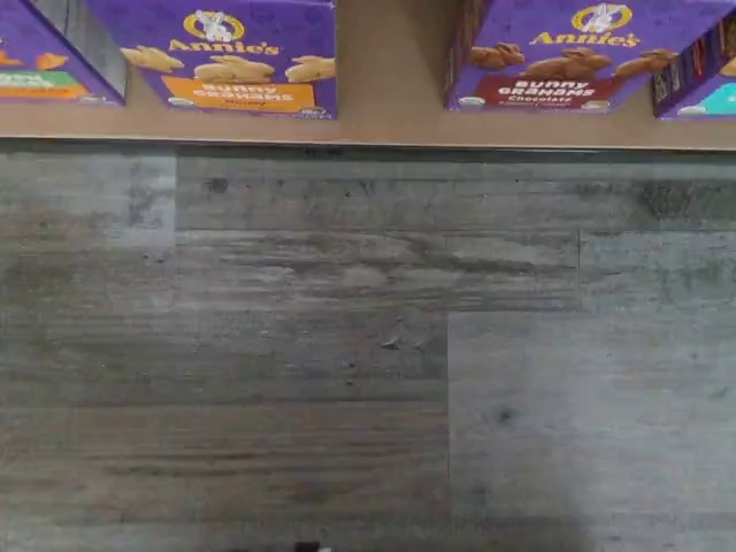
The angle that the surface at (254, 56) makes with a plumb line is 0°.
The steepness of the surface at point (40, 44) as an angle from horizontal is 89°.
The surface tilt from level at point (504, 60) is 90°.
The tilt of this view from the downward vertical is 6°.
